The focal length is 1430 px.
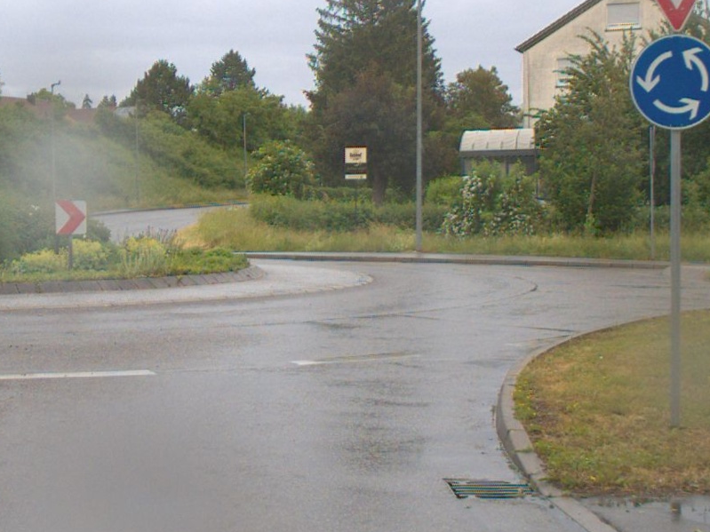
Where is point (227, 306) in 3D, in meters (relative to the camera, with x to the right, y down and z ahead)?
(-1.70, 0.52, 19.15)

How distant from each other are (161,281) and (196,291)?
32.4 inches

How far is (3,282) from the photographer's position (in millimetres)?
20607

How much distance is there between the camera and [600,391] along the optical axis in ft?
36.6

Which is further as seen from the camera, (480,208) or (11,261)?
(480,208)

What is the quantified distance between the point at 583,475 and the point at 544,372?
393 centimetres

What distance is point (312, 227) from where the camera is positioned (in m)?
47.0

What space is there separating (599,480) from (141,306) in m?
11.3

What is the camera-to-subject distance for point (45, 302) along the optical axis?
1900cm

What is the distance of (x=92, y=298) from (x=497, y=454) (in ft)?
36.3

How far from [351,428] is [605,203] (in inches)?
1322

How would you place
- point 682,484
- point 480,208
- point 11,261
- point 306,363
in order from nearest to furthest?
point 682,484 < point 306,363 < point 11,261 < point 480,208

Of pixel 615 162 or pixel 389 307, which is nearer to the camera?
pixel 389 307

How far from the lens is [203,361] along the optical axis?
1357cm

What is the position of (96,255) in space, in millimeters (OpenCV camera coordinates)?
(-4286, -163, 23531)

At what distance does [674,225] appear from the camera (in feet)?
132

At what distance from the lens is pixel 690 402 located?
10.5 m

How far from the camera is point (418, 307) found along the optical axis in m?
19.7

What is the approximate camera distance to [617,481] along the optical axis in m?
8.58

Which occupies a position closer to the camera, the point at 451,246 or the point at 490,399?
the point at 490,399

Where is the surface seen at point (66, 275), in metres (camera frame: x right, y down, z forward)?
(-4.39, 0.15, 21.54)

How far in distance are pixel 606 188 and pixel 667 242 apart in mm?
5000

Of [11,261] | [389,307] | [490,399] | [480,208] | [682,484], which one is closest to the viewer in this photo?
[682,484]
